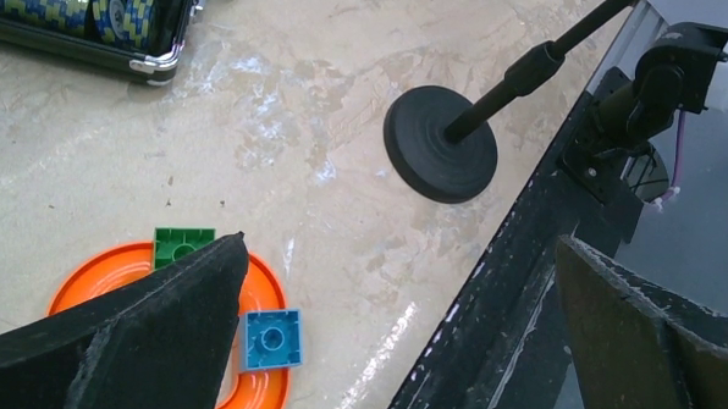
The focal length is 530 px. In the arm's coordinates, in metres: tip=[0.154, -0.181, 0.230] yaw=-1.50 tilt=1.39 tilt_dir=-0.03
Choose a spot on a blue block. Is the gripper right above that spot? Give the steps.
Blue block: at (270, 327)
Where the gripper would land: (250, 349)
Gap right in the image ≈ 0.009 m
Gap up in the image ≈ 0.012 m
Image right, in the arm's axes = (cos(yaw), sin(yaw)) = (cos(-1.50), sin(-1.50)) = (0.071, -0.997)
Image up, in the arm's axes = (-sin(yaw), cos(yaw)) = (0.997, 0.071)
Move = gap right * image right + gap up * image up = 0.009 * (0.071, -0.997) + 0.012 * (0.997, 0.071) = (0.013, -0.008) m
Goal = tip + move = (0.154, -0.181) + (0.013, -0.008) = (0.167, -0.189) m
Length of the move = sqrt(0.013^2 + (-0.008)^2) = 0.015 m
Lined up (within 0.02 m)? 0.015 < 0.02, so yes
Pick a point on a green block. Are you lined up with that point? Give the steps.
Green block: at (177, 241)
Where the gripper would land: (250, 349)
Gap right in the image ≈ -0.049 m
Gap up in the image ≈ 0.057 m
Image right, in the arm's axes = (cos(yaw), sin(yaw)) = (cos(-1.50), sin(-1.50)) = (0.071, -0.997)
Image up, in the arm's axes = (-sin(yaw), cos(yaw)) = (0.997, 0.071)
Move = gap right * image right + gap up * image up = -0.049 * (0.071, -0.997) + 0.057 * (0.997, 0.071) = (0.053, 0.053) m
Goal = tip + move = (0.154, -0.181) + (0.053, 0.053) = (0.207, -0.128) m
Length of the move = sqrt(0.053^2 + 0.053^2) = 0.075 m
Lined up (within 0.02 m)? 0.075 >= 0.02, so no
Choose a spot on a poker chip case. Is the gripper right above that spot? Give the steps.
Poker chip case: at (87, 6)
Where the gripper would land: (250, 349)
Gap right in the image ≈ -0.130 m
Gap up in the image ≈ 0.184 m
Image right, in the arm's axes = (cos(yaw), sin(yaw)) = (cos(-1.50), sin(-1.50)) = (0.071, -0.997)
Image up, in the arm's axes = (-sin(yaw), cos(yaw)) = (0.997, 0.071)
Move = gap right * image right + gap up * image up = -0.130 * (0.071, -0.997) + 0.184 * (0.997, 0.071) = (0.174, 0.143) m
Goal = tip + move = (0.154, -0.181) + (0.174, 0.143) = (0.328, -0.038) m
Length of the move = sqrt(0.174^2 + 0.143^2) = 0.225 m
Lined up (within 0.02 m)? 0.225 >= 0.02, so no
